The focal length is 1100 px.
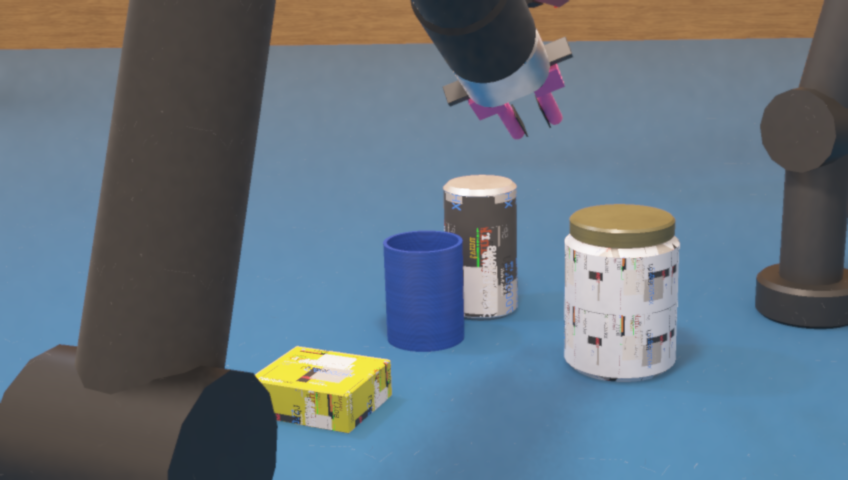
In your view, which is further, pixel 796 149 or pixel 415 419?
pixel 796 149

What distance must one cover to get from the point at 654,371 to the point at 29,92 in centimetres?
205.0

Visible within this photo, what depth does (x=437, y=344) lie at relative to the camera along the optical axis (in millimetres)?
928

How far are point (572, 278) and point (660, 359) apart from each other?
93mm

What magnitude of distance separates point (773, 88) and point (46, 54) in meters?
2.160

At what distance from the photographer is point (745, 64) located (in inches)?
102.56

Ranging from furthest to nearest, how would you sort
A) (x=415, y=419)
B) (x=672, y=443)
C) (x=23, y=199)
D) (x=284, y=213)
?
(x=23, y=199)
(x=284, y=213)
(x=415, y=419)
(x=672, y=443)

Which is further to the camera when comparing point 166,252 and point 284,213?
point 284,213

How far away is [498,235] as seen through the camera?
973mm

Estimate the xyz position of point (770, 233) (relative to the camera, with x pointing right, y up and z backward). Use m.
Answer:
(0.390, 0.007, -1.236)

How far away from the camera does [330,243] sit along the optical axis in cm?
125.4

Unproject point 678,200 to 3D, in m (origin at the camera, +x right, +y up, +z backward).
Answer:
(0.322, 0.050, -1.391)

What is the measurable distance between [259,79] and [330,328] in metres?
0.600

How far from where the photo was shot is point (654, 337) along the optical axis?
0.844m

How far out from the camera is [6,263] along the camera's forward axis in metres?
1.218

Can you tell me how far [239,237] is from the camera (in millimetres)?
404

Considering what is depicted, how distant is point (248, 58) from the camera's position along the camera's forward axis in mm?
398
